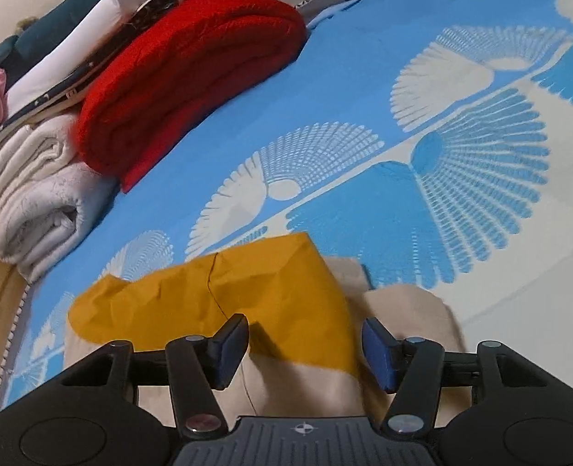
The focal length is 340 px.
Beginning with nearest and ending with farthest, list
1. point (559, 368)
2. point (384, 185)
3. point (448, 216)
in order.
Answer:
point (559, 368) → point (448, 216) → point (384, 185)

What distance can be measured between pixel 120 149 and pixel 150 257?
0.368m

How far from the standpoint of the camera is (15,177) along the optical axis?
73.9cm

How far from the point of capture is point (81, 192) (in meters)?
0.728

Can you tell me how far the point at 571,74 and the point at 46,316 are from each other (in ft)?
3.497

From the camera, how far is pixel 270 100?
57.6cm

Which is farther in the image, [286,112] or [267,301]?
[286,112]

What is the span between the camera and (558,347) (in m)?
0.137

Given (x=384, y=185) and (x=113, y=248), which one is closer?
(x=384, y=185)

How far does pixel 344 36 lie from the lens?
0.573m

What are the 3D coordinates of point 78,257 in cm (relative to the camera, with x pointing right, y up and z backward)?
(-52.5, -5.7, -75.5)

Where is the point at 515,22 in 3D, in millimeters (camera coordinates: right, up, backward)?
(299, 284, -317)

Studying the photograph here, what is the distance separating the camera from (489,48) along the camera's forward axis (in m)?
0.319

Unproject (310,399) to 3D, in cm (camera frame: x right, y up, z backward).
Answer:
(0.9, -6.5, -12.3)

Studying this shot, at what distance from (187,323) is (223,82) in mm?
616

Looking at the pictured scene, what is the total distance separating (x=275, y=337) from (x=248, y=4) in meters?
0.656

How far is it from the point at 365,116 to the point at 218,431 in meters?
0.384

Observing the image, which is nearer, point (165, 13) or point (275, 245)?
point (275, 245)

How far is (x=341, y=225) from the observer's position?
11.89 inches

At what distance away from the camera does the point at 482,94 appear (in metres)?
0.285

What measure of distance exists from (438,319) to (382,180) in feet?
0.573

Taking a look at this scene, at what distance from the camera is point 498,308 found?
174mm

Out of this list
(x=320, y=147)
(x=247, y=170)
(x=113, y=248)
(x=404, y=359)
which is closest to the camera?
(x=404, y=359)
